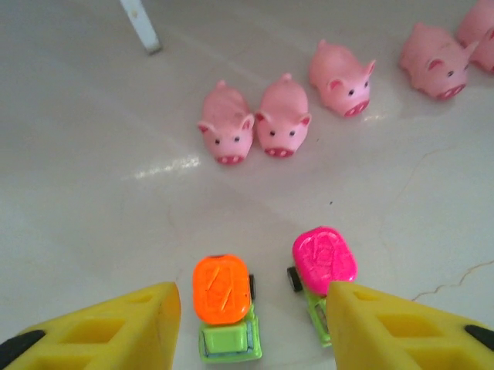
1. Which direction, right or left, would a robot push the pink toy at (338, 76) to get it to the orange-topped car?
Left
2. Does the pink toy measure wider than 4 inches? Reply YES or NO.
NO
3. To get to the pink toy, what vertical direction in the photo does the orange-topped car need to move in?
Up
